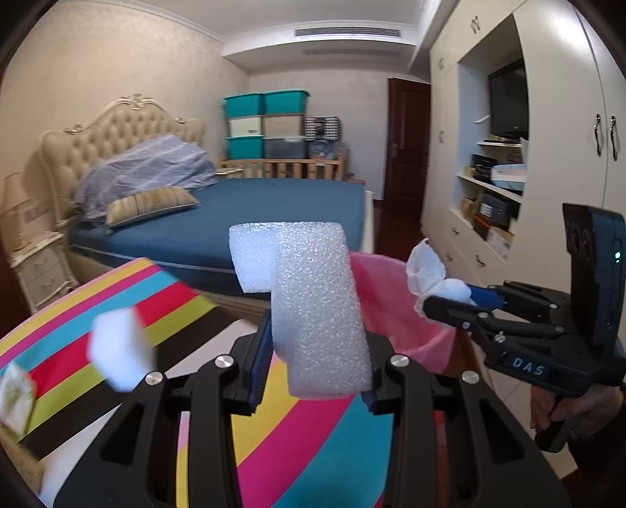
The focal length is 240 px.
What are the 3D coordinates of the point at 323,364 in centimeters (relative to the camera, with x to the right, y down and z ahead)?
(0.4, 3.9, 8.2)

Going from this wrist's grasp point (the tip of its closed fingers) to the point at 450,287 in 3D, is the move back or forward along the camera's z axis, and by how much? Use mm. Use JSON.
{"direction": "forward", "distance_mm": 45}

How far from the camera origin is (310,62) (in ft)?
10.262

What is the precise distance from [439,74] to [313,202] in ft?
6.392

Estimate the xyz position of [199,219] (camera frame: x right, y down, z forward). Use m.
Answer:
(-0.560, -0.187, 1.087)

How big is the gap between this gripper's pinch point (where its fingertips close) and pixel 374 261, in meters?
0.320

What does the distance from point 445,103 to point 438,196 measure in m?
0.927

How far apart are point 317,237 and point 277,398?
16.9 centimetres

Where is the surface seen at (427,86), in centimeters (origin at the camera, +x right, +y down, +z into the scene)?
(178.0, -265.2, 275.4)

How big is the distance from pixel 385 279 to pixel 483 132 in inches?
71.02

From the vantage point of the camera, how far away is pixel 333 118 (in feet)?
9.002

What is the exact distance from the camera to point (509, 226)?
3.007 ft

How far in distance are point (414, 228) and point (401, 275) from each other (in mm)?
2927

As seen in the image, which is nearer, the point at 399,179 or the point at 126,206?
the point at 126,206

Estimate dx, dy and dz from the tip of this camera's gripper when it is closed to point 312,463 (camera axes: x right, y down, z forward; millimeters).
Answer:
(0, 133, 11)

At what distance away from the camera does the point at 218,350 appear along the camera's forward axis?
250mm

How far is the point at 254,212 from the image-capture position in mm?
1175

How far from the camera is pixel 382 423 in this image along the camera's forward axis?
176 millimetres

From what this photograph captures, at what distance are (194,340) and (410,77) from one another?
4.311 meters

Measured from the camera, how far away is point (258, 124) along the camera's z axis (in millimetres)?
2956

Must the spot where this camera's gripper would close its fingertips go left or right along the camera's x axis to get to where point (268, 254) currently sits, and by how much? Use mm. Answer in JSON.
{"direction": "left", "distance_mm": 22}

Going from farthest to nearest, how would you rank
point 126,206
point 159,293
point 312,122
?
point 312,122
point 126,206
point 159,293

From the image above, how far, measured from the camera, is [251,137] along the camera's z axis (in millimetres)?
3061

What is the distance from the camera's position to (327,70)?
3.148 meters

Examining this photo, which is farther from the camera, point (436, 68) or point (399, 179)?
point (399, 179)

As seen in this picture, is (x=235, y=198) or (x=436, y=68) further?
(x=436, y=68)

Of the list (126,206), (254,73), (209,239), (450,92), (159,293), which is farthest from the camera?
(254,73)
